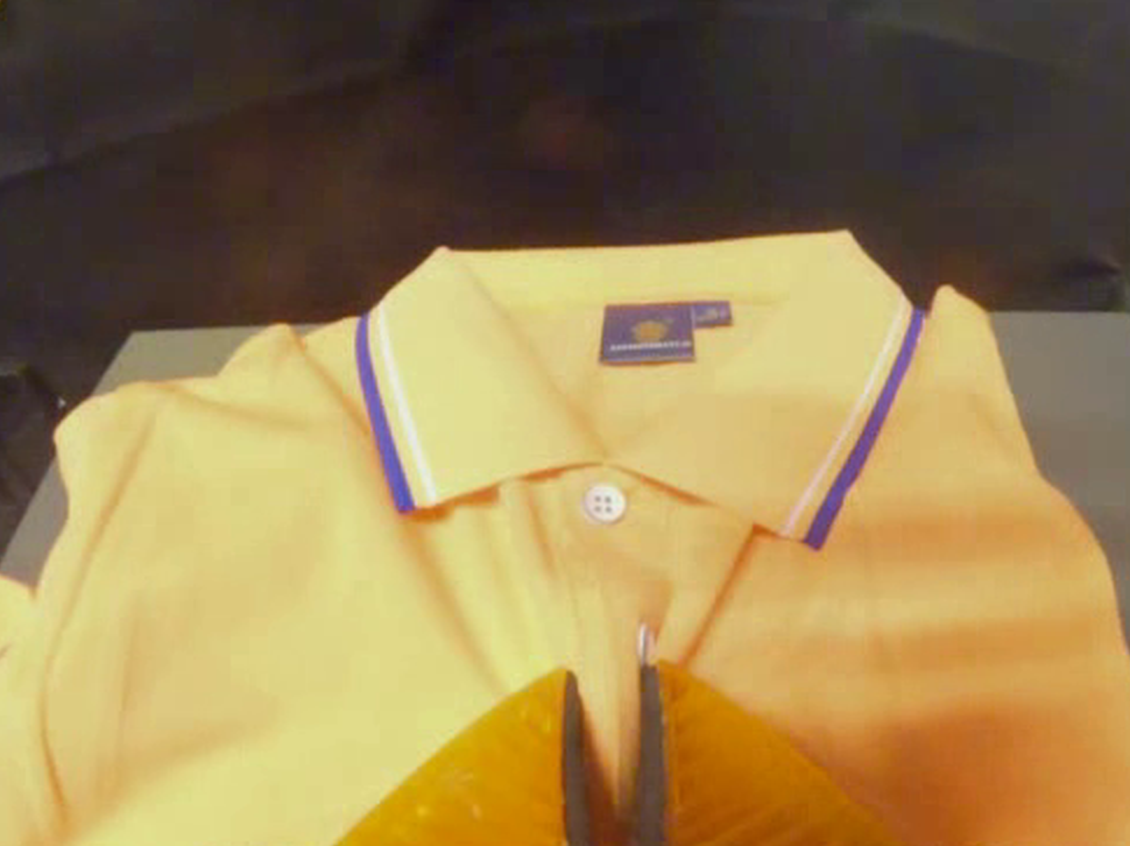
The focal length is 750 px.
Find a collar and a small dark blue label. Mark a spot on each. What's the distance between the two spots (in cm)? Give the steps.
Collar: pixel (753, 448), depth ≈ 15.9 cm
Small dark blue label: pixel (651, 332), depth ≈ 19.5 cm
Gap in the image plane ≈ 3.8 cm
Depth gap = 19.5 − 15.9 = 3.6 cm
Total distance = √(gap in the image plane² + depth gap²) = √(3.8² + 3.6²) = 5.2 cm
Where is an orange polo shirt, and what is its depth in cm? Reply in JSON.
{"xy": [660, 453], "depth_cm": 16.0}
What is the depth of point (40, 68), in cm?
40.0
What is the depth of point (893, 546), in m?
0.14
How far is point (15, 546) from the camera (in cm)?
19.5
